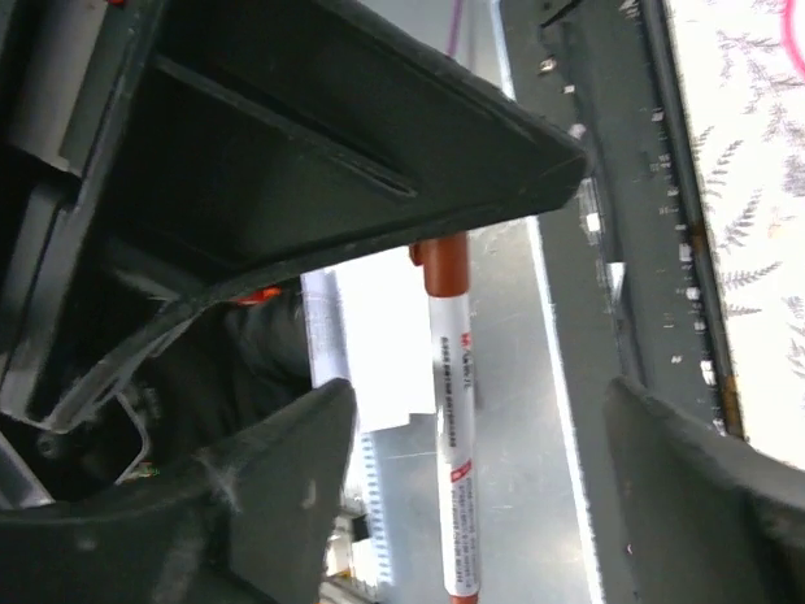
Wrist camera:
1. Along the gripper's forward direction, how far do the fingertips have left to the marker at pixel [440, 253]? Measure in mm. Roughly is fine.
~9 millimetres
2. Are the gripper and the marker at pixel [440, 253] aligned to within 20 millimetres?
nope
